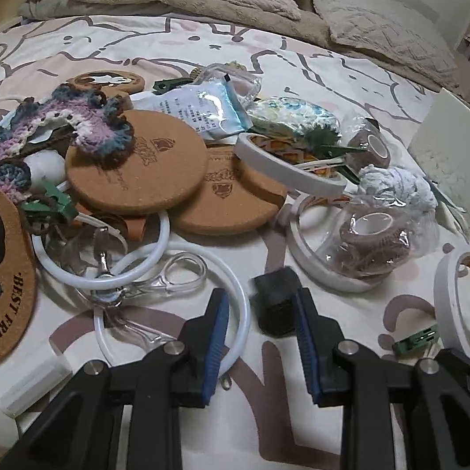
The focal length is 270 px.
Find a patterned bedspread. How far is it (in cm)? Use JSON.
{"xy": [260, 442], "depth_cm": 10.0}
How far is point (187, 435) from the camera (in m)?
0.094
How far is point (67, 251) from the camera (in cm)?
11.6
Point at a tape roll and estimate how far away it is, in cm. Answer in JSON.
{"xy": [279, 171], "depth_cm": 16.4}
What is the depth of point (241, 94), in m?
0.248
